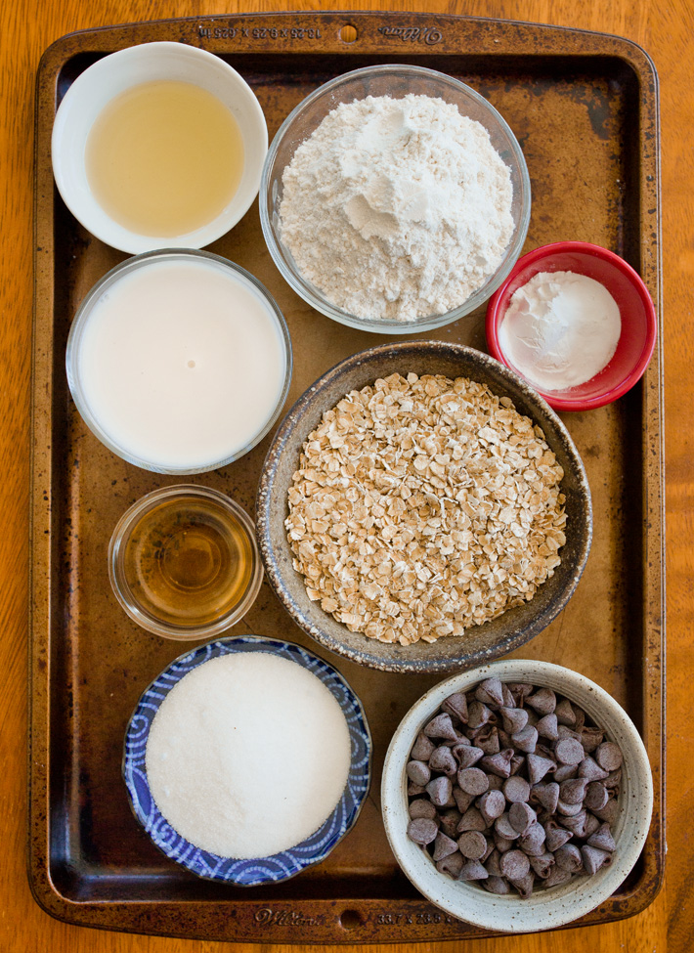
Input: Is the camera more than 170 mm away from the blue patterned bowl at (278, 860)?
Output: Yes
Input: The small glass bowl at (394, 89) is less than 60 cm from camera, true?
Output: Yes
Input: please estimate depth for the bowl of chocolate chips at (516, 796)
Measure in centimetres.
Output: 31.2 cm
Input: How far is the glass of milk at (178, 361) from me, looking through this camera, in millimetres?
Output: 329 mm
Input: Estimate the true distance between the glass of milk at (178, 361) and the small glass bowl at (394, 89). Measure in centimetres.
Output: 13.9 cm
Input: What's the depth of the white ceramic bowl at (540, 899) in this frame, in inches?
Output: 12.5 in
